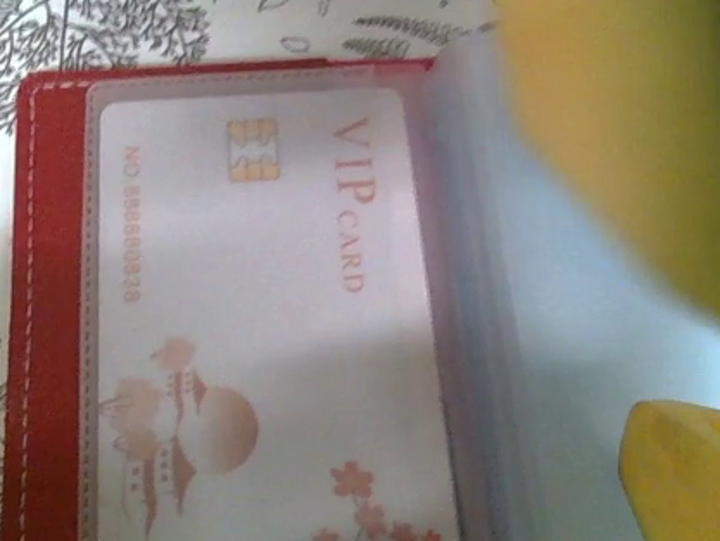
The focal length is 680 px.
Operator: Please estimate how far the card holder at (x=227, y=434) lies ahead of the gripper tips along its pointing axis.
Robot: ~1.1 centimeters
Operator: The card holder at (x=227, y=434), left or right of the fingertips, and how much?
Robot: left 1.1 centimeters
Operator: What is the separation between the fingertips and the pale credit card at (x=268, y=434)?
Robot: ~1.7 centimeters
